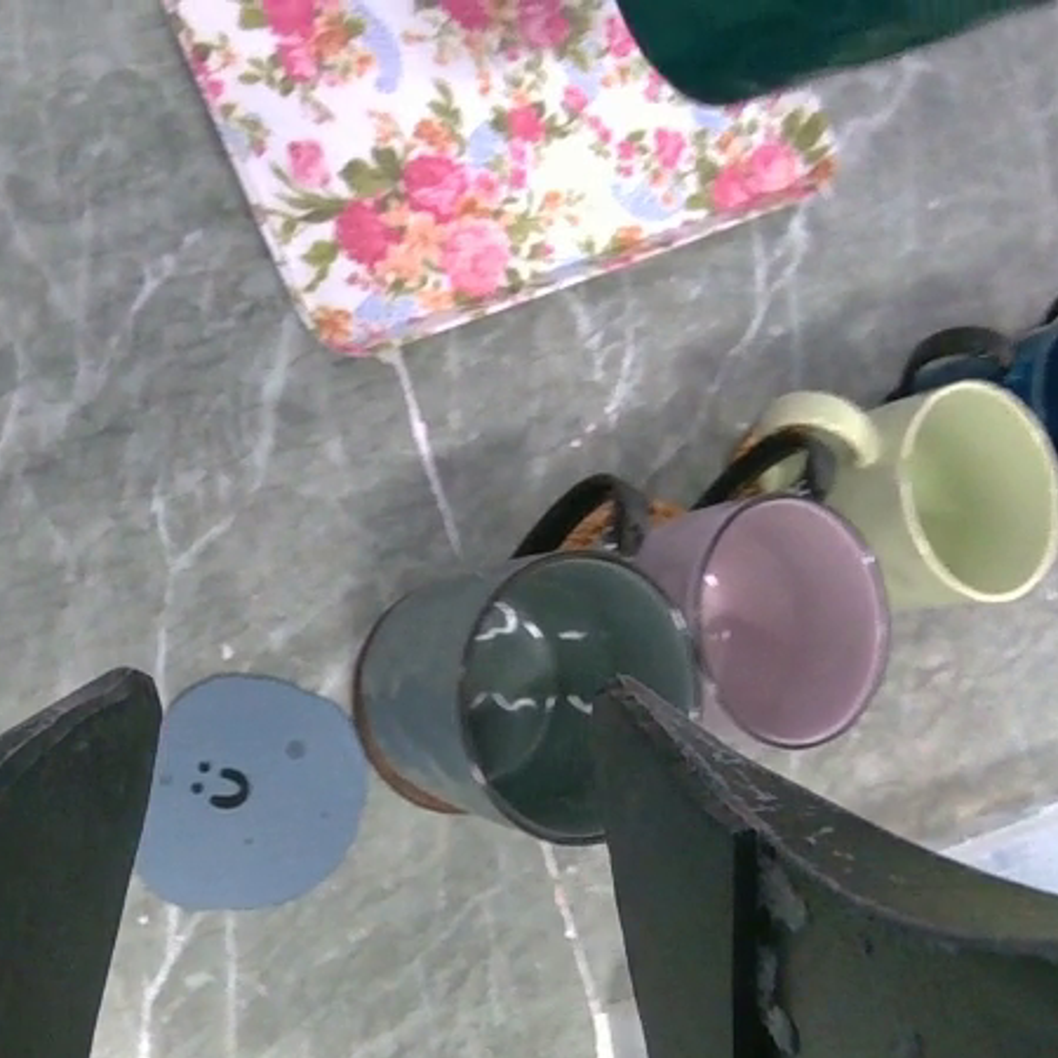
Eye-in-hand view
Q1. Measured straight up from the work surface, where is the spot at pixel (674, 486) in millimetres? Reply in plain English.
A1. Its height is 0 mm.

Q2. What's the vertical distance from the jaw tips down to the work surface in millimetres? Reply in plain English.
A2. The drop is 224 mm.

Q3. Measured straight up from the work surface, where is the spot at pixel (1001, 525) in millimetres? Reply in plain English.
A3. It's 76 mm up.

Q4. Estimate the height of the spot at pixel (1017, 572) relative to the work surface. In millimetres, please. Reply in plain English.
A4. It's 90 mm up.

